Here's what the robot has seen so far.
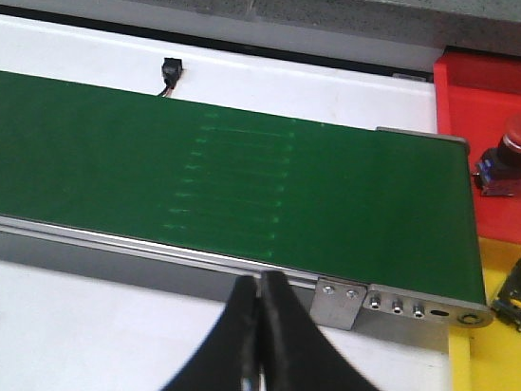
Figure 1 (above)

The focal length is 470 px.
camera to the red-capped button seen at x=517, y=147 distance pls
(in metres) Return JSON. {"answer_m": 0.400}
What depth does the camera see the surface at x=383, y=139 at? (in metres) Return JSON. {"answer_m": 0.393}
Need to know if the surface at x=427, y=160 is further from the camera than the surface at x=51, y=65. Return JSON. {"answer": false}
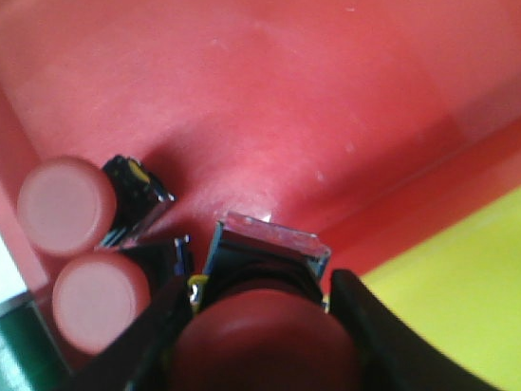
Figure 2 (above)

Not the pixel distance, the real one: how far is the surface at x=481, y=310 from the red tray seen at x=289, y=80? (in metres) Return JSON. {"answer_m": 0.151}
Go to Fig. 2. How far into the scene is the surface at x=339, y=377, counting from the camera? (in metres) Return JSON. {"answer_m": 0.079}
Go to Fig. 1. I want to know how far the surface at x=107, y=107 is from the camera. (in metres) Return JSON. {"answer_m": 0.404}
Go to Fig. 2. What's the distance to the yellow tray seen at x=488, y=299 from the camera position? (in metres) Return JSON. {"answer_m": 0.236}
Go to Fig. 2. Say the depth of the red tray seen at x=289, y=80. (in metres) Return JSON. {"answer_m": 0.245}
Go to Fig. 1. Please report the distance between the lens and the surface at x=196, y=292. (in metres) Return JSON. {"answer_m": 0.371}
